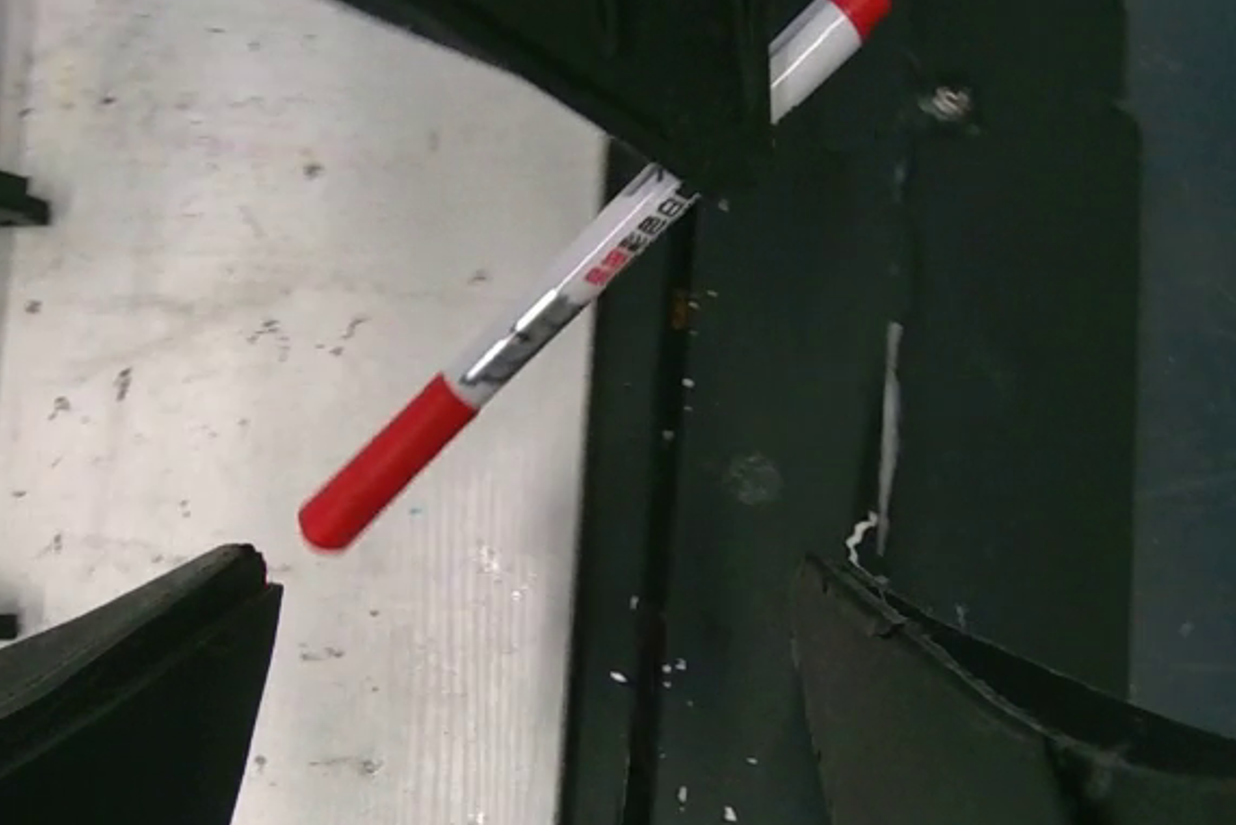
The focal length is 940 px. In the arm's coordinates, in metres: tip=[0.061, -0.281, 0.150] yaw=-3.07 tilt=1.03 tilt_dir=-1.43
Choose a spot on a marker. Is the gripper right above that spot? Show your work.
Marker: pixel (821, 40)
Going straight down, the gripper lands at: (596, 580)
Offset right in the image ≈ 0.049 m
Offset up in the image ≈ 0.089 m
Image right, in the arm's axes = (cos(yaw), sin(yaw)) = (cos(-3.07), sin(-3.07)) = (-0.997, -0.072)
Image up, in the arm's axes = (-sin(yaw), cos(yaw)) = (0.072, -0.997)
Move = offset right × image right + offset up × image up = 0.049 × (-0.997, -0.072) + 0.089 × (0.072, -0.997) = (-0.042, -0.092) m
Target = tip + move = (0.061, -0.281) + (-0.042, -0.092) = (0.019, -0.373) m
Length of the move = √((-0.042)² + (-0.092)²) = 0.101 m
Lined up (within 0.02 m)? 0.101 ≥ 0.02, so no
